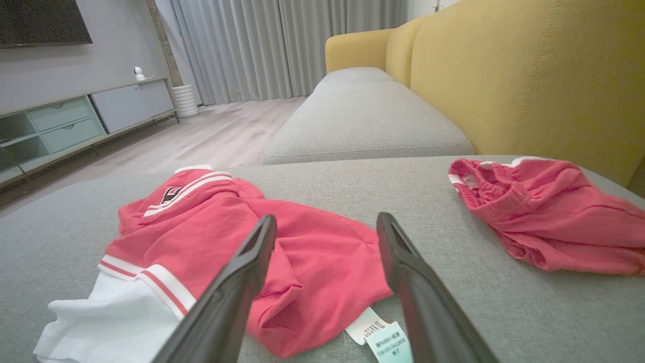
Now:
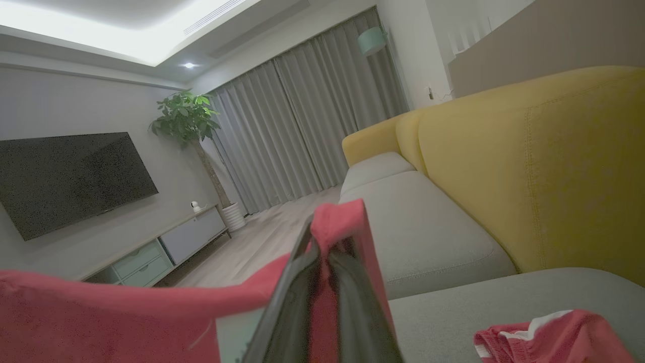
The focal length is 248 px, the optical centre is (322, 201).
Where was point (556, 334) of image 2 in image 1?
[540, 168]
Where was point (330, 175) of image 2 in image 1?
[303, 83]
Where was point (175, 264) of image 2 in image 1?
[109, 132]
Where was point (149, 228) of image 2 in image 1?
[77, 83]
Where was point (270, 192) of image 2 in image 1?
[232, 85]
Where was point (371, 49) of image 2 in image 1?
out of view
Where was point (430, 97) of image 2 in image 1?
[436, 9]
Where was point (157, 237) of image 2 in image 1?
[87, 94]
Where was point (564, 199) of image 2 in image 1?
[562, 85]
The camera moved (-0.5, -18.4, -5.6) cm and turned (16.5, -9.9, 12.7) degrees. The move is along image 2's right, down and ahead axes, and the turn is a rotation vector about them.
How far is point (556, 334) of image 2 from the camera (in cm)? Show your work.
Match in image 1: (540, 168)
Lens distortion: too large to triangulate
Depth ≈ 28.7 cm
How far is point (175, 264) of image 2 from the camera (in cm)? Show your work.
Match in image 1: (109, 132)
Lens distortion: small
With the camera's turn undone = (109, 132) rotated by (-16.5, 9.9, -12.7) degrees = (175, 246)
Disparity in y = 246 - 264 = -18 px
Pixels from centre = 246 - 201 = 45 px
Depth = (focal length · move down - pixels from centre · move ahead) / disparity = (248 · (-18.4) - 45 · (-5.6)) / (-18) = (-4563.2 - (-252)) / (-18) = -4311.2 / (-18) = 239.5 cm
